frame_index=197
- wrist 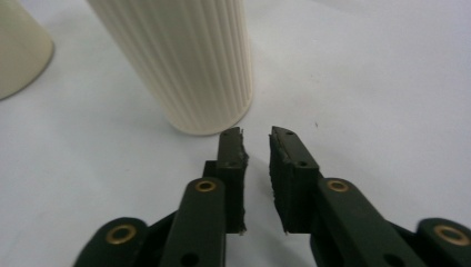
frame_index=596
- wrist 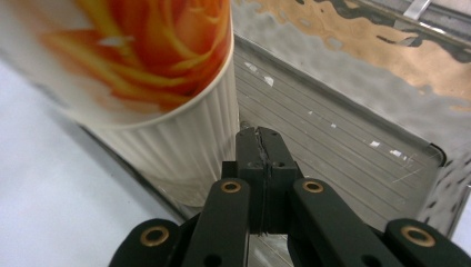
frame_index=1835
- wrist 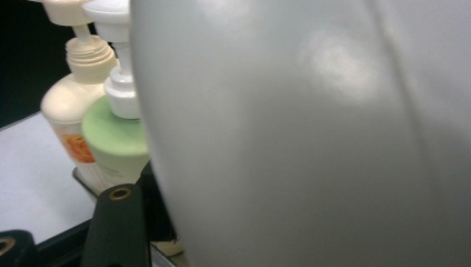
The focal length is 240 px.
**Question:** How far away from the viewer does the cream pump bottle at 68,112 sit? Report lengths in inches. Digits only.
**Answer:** 7.4

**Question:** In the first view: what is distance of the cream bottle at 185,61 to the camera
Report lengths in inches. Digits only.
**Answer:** 3.6

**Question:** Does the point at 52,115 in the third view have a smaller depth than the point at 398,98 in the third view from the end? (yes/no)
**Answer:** No

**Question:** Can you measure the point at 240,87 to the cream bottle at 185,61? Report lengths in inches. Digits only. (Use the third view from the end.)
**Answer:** 1.5

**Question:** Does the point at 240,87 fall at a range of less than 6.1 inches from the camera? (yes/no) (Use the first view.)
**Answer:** Yes

